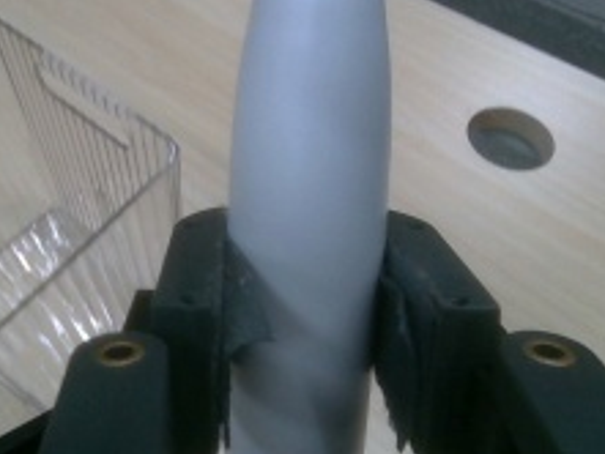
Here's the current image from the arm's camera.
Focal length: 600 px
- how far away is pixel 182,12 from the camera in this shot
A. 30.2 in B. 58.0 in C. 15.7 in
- C. 15.7 in
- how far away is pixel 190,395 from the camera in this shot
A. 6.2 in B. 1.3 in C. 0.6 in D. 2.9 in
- D. 2.9 in
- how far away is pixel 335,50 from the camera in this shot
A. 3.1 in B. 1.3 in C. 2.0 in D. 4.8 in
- A. 3.1 in
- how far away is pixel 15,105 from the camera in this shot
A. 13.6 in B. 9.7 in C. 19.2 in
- B. 9.7 in
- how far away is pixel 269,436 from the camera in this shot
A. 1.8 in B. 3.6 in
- B. 3.6 in
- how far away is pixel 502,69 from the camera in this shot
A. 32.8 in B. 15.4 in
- B. 15.4 in
